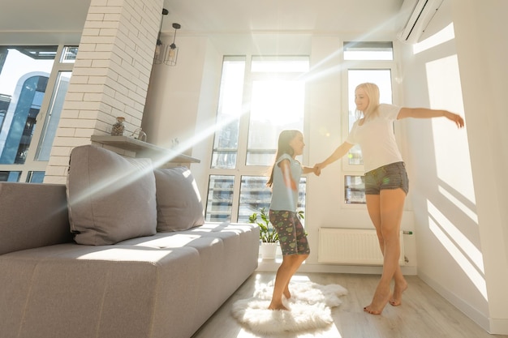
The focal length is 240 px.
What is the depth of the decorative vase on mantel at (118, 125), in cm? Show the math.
Edges: (120, 116), (117, 136)
Physical size ~ 19.4 cm
Size in pixels = sqrt((120 - 117)**2 + (136 - 116)**2) = 20 px
Distance = focal length * physical size / size in pixels = 240 * 19.4 / 20 = 232.8 cm
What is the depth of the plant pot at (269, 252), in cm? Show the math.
Edges: (259, 250), (276, 250)
Physical size ~ 20.0 cm
Size in pixels = 276 - 259 = 17 px
Distance = focal length * physical size / size in pixels = 240 * 20.0 / 17 = 282.4 cm
